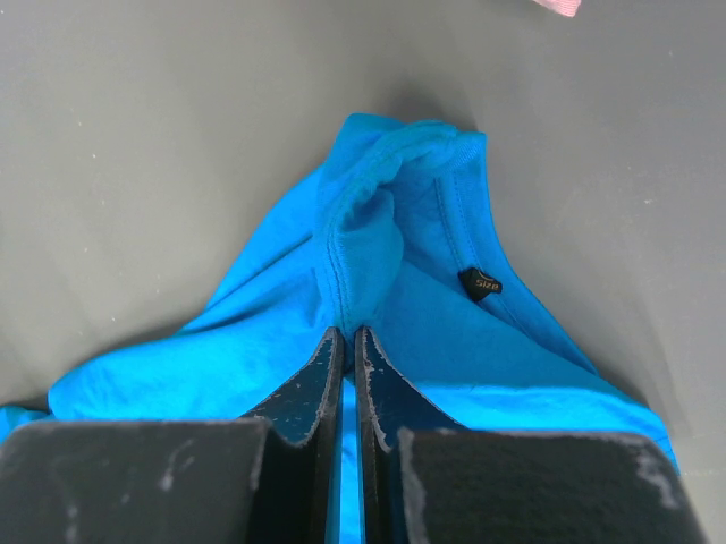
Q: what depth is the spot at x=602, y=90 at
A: approximately 17.6cm
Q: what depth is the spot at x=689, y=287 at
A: approximately 19.1cm
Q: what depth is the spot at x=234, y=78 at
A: approximately 21.7cm
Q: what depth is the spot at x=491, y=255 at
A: approximately 20.3cm
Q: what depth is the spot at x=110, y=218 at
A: approximately 26.9cm
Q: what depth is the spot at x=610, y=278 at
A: approximately 19.9cm
